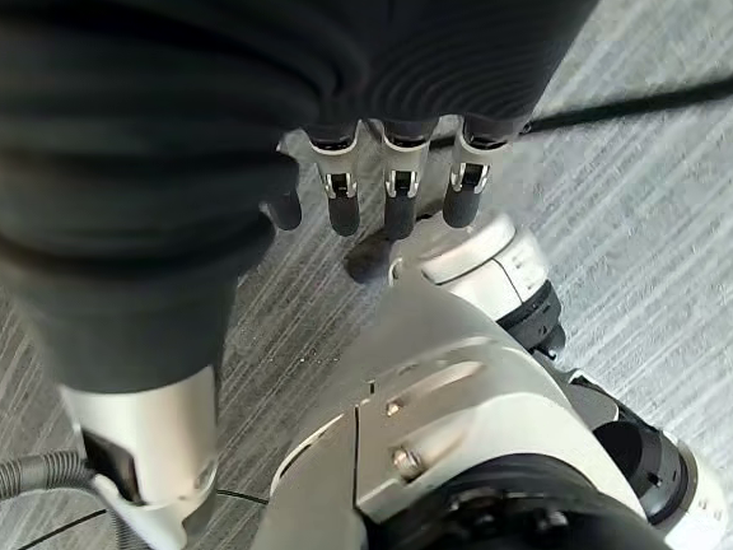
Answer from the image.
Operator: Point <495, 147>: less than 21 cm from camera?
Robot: yes
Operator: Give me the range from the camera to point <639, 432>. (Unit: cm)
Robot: 27.2 cm
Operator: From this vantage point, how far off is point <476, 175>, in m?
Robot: 0.167 m
